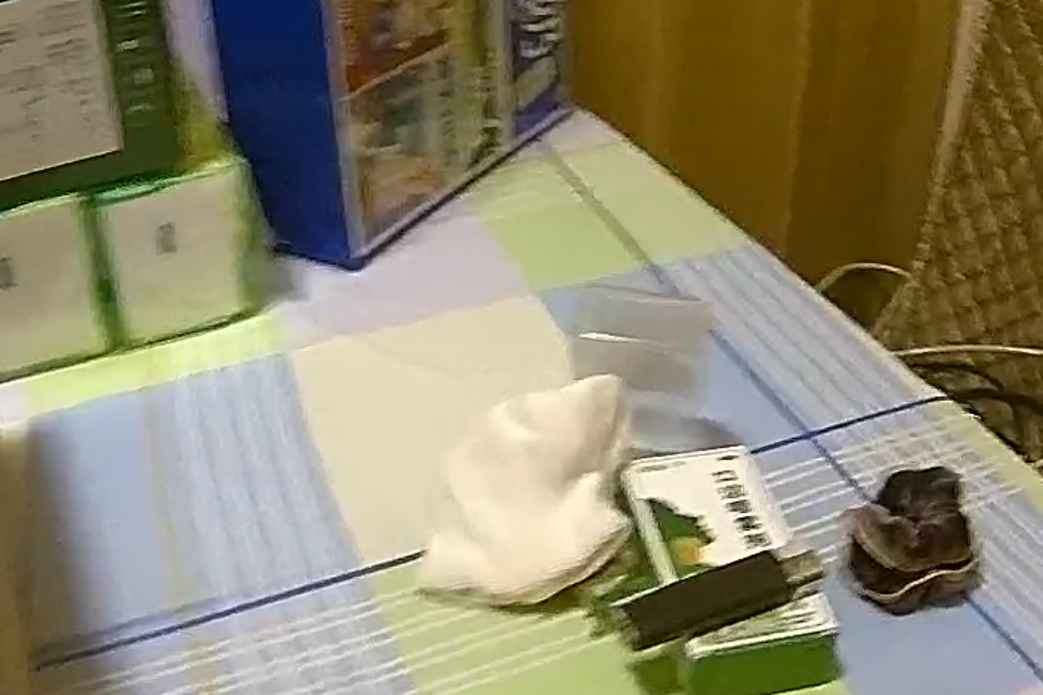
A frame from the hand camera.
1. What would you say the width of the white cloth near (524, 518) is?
73 mm.
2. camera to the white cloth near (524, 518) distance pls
442 mm.
